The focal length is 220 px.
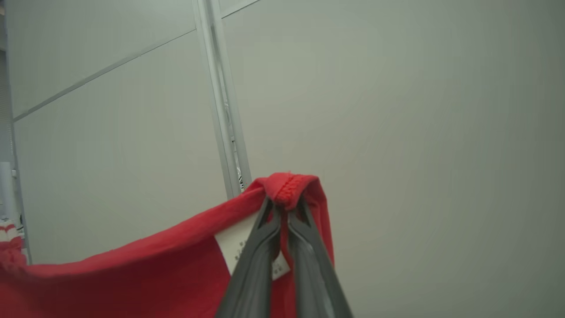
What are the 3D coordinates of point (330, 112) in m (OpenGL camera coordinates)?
(0.112, 0.146, -0.494)

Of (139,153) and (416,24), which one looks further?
(139,153)

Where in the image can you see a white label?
[230,245]

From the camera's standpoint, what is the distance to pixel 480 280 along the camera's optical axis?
1.359ft

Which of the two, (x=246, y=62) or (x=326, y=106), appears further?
(x=246, y=62)

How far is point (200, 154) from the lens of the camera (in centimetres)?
60.0

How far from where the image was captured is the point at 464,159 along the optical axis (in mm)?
419

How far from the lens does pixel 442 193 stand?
0.435 meters

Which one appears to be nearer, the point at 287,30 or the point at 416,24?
the point at 416,24

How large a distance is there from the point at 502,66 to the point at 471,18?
0.109m

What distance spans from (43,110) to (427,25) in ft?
4.069

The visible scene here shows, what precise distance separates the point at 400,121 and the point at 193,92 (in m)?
0.528

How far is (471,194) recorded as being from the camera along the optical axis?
41.9cm

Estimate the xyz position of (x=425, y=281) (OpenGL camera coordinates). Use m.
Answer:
(0.302, -0.218, -0.446)

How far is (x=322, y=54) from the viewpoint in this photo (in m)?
0.492

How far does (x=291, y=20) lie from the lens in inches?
20.16

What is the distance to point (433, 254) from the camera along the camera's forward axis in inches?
17.38

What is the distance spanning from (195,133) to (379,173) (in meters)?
0.484
